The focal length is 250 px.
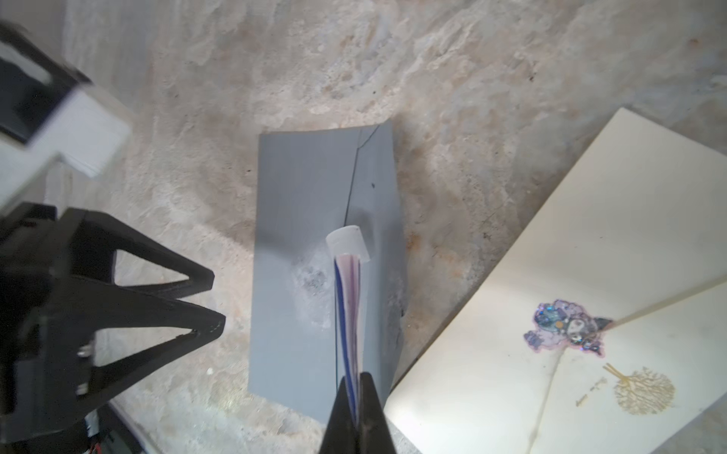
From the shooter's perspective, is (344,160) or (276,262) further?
(276,262)

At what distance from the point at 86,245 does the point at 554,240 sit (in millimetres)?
270

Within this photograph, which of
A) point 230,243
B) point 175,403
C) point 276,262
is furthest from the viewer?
point 175,403

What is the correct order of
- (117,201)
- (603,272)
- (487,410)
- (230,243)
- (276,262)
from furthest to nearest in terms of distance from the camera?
(117,201) > (230,243) > (276,262) > (487,410) > (603,272)

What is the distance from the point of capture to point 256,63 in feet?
0.749

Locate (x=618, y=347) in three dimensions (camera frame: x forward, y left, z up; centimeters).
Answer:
(13.4, -14.1, -5.0)

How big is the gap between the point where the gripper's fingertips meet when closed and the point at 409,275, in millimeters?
99

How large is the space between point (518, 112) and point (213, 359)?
12.63 inches

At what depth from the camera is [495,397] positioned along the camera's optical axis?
0.158 meters

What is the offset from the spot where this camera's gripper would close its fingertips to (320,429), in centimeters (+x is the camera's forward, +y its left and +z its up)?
(11.6, 2.3, -9.2)

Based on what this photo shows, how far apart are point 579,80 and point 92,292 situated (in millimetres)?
261

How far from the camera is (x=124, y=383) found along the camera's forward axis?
0.431ft

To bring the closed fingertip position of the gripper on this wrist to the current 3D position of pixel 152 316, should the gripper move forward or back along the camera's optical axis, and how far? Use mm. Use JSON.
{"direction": "forward", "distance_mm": 33}

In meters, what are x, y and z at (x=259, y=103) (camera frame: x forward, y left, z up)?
(0.228, 0.082, 0.118)

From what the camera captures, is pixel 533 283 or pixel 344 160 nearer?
pixel 533 283

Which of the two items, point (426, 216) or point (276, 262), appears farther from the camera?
point (276, 262)

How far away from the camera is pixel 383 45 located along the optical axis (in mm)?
182

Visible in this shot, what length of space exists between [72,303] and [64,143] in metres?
0.059

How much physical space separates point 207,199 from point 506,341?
27.9 cm

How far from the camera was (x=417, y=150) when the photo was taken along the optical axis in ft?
0.572

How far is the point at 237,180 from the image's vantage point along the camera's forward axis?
241 mm

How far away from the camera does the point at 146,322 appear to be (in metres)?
0.126

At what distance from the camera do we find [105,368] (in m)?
0.131

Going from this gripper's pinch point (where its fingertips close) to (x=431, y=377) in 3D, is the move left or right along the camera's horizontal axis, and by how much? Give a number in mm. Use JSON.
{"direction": "right", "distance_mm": 56}

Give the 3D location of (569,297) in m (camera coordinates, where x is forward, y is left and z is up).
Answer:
(0.142, -0.122, -0.027)

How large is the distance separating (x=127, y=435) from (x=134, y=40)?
0.447 meters

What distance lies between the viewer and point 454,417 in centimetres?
16.8
